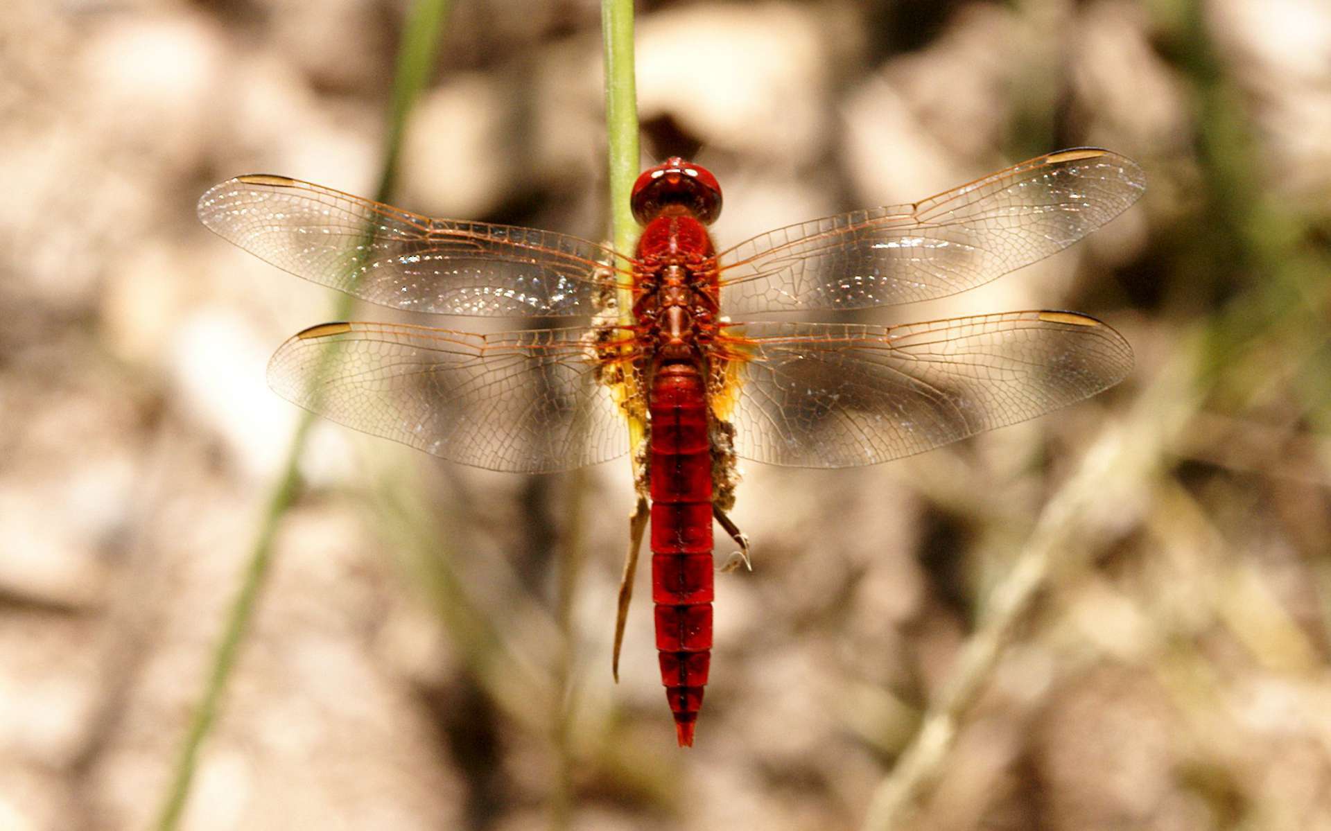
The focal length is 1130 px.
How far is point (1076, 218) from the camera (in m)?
0.072
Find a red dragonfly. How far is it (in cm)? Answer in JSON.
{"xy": [691, 341], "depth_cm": 7.0}
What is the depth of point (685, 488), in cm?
6.9
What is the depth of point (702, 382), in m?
0.070
